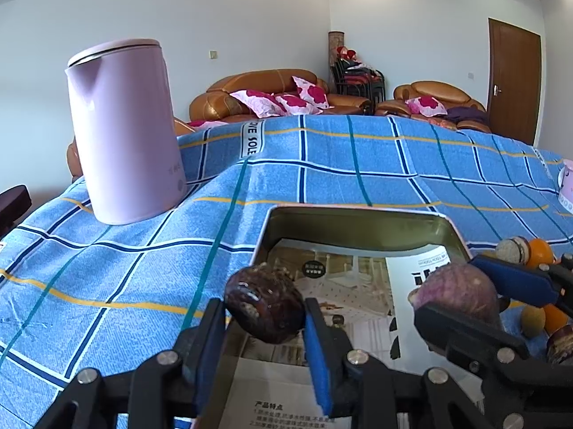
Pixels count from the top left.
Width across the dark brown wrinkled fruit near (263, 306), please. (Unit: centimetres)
2.8 cm

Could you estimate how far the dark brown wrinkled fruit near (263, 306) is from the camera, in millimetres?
The dark brown wrinkled fruit near (263, 306) sits about 102 mm away.

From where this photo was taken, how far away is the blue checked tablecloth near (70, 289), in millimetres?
The camera is 207 mm from the blue checked tablecloth near (70, 289).

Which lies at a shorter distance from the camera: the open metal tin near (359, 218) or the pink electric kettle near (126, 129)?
That would be the open metal tin.

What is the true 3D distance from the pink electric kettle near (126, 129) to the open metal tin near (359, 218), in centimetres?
I'd say 25.2 cm.

